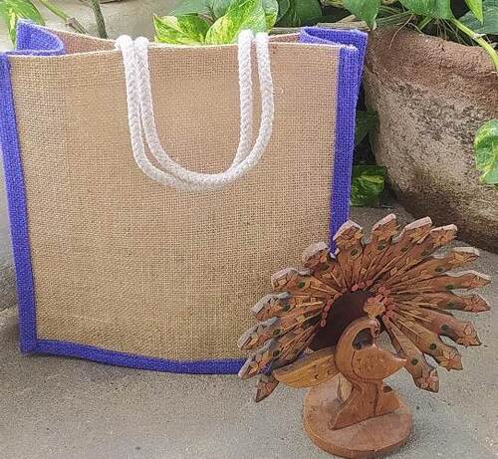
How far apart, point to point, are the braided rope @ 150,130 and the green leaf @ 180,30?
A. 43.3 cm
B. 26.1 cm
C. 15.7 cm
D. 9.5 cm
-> B.
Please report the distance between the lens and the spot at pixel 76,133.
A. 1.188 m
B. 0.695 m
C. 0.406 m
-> A.
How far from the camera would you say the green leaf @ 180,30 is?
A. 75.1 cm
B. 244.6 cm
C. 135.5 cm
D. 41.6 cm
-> C.
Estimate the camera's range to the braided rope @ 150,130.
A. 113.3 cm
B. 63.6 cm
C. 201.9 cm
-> A.
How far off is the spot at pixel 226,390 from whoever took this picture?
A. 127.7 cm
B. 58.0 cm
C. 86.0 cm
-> A.
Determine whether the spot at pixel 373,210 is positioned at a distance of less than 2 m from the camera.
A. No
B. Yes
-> B.
